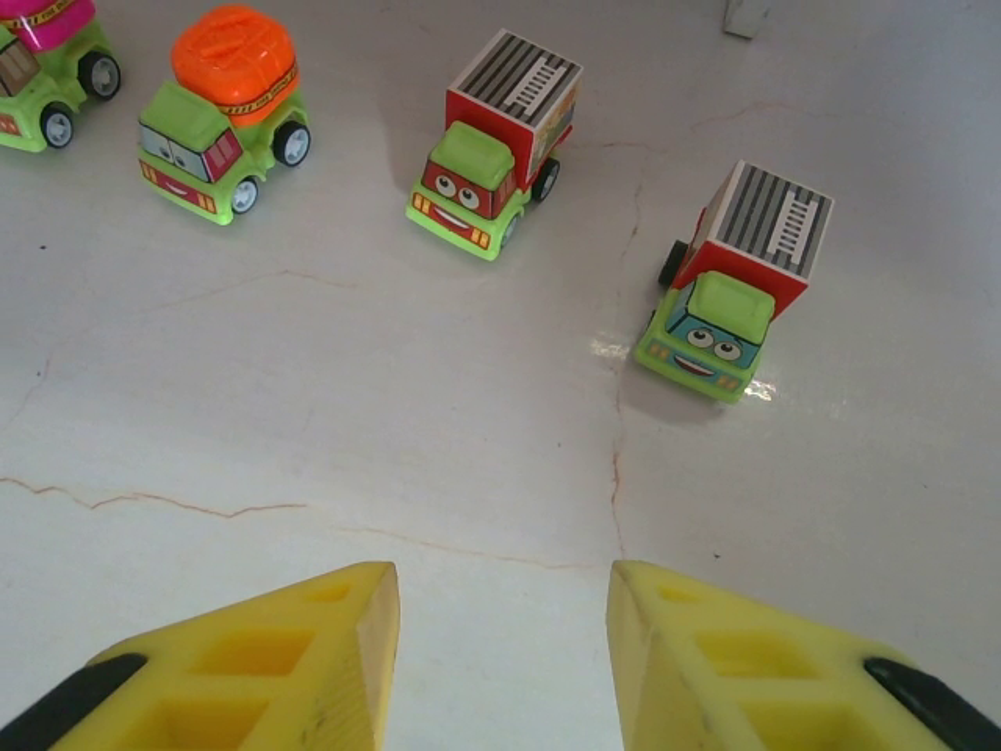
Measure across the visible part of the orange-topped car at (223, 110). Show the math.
True span ≈ 4.1 cm
Endpoints: (166, 83), (308, 150)
Span in pixels = √((308 − 166)² + (150 − 83)²) = 157 px
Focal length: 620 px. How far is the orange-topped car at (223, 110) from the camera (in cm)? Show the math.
Distance = focal length × true span ÷ span in pixels = 620 × 4.1 ÷ 157 = 16.2 cm
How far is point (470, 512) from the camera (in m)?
0.150
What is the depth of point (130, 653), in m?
0.064
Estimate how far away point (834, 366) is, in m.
0.174
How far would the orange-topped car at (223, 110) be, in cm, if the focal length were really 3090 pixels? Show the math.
Distance = focal length × true span ÷ span in pixels = 3090 × 4.1 ÷ 157 = 80.7 cm
